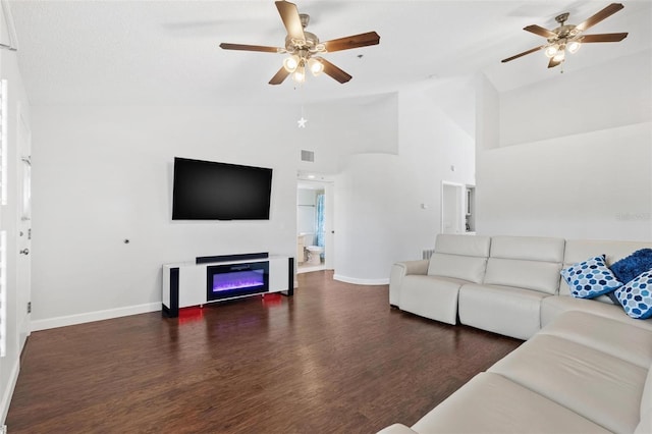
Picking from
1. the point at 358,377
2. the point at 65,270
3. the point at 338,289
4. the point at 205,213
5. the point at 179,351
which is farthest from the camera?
the point at 338,289

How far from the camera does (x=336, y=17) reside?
2.79 metres

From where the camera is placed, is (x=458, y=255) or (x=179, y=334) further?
(x=458, y=255)

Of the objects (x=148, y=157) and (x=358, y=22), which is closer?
(x=358, y=22)

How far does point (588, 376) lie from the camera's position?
142 centimetres

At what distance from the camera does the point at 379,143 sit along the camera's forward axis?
20.2 ft

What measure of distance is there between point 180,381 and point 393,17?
11.8ft

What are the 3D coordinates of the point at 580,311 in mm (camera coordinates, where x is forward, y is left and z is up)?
(2475, -2049, -760)

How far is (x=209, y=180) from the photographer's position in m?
4.31

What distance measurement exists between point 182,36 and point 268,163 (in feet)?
8.59

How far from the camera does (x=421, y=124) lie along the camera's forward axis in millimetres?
6297

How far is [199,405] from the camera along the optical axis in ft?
6.49

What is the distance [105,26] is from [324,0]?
66.1 inches

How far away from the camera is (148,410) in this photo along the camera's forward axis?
6.40ft

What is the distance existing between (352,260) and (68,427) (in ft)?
14.4

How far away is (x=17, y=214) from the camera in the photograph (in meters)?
2.41

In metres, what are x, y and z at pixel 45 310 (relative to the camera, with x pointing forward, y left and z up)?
(3.34, 3.06, -1.01)

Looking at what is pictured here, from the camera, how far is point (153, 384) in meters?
2.25

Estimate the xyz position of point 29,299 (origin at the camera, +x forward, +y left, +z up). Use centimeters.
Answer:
(316, 306, -84)

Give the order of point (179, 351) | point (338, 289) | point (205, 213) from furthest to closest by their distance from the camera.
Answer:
point (338, 289) > point (205, 213) > point (179, 351)

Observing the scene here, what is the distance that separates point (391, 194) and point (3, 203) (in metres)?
5.07

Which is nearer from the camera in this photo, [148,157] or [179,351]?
[179,351]

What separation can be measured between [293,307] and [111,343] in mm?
2042
